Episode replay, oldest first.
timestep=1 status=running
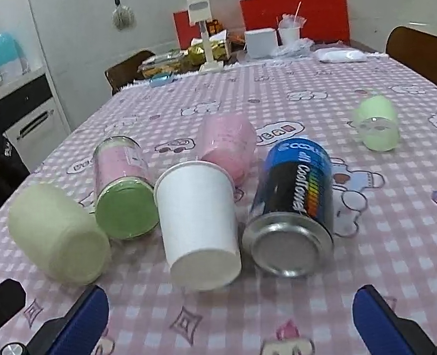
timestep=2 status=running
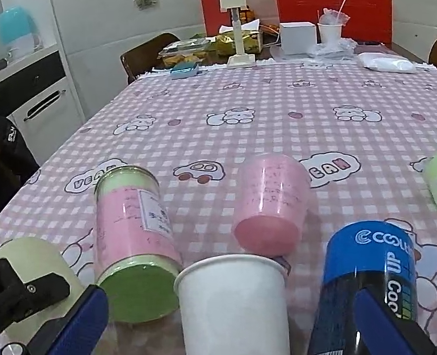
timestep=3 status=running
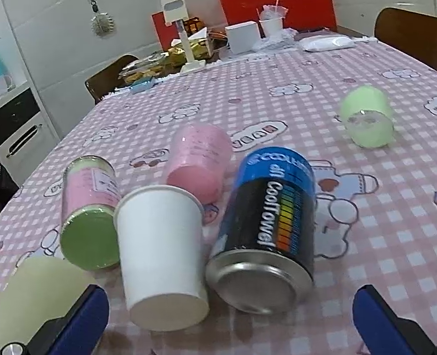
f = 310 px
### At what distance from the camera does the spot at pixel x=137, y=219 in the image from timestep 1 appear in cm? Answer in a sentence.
It's 29.2 cm away.

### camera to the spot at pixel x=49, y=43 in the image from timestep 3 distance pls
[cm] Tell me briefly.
Roughly 130.1 cm from the viewpoint.

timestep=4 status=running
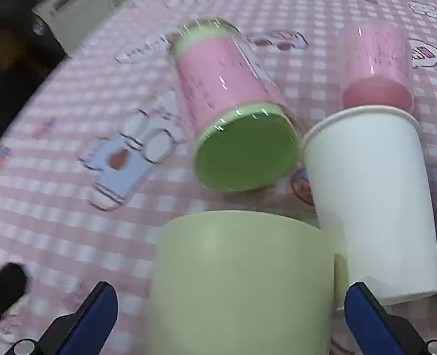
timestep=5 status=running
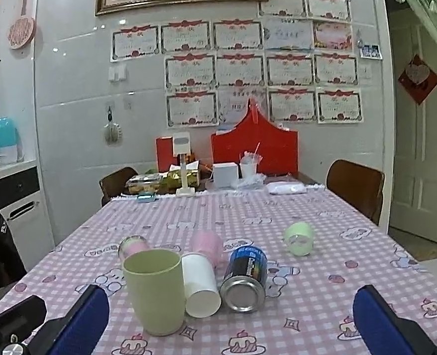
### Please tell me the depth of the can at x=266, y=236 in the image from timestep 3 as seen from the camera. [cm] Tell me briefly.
Maybe 16.5 cm.

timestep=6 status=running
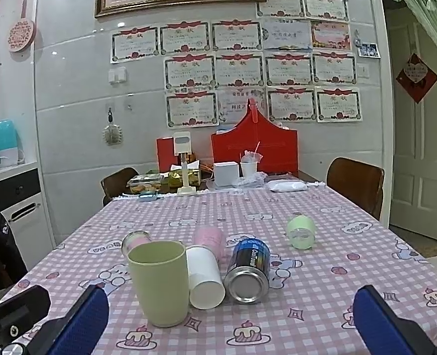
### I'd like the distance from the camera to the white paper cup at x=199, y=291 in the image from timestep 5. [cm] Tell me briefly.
Maybe 40.6 cm.

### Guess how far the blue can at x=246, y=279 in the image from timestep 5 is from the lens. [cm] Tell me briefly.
41.1 cm, roughly.

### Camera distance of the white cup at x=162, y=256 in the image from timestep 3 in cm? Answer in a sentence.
The camera is 18.7 cm from the white cup at x=162, y=256 in the image from timestep 3.

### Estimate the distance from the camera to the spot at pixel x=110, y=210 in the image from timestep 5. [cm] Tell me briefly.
Roughly 101.4 cm from the viewpoint.

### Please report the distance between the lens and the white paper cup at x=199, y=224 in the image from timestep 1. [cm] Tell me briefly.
Around 21.8 cm.

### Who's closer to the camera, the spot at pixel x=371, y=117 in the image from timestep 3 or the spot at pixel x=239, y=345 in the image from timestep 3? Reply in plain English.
The spot at pixel x=239, y=345 in the image from timestep 3, it seems.

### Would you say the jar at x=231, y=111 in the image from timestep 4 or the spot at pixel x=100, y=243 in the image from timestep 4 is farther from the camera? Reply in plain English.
The spot at pixel x=100, y=243 in the image from timestep 4, by depth.

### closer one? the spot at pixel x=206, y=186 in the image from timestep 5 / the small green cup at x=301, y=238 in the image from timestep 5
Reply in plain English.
The small green cup at x=301, y=238 in the image from timestep 5, by the look of it.

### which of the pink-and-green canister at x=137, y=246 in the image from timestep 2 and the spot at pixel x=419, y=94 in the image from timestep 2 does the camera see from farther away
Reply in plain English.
The spot at pixel x=419, y=94 in the image from timestep 2, by depth.

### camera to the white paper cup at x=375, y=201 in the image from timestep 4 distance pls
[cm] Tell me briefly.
Estimated at 12.0 cm.

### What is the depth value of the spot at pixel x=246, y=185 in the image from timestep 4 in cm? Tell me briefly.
Looks like 19.3 cm.

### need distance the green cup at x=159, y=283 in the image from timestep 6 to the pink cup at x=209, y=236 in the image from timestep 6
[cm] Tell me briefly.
Somewhere around 22.2 cm.

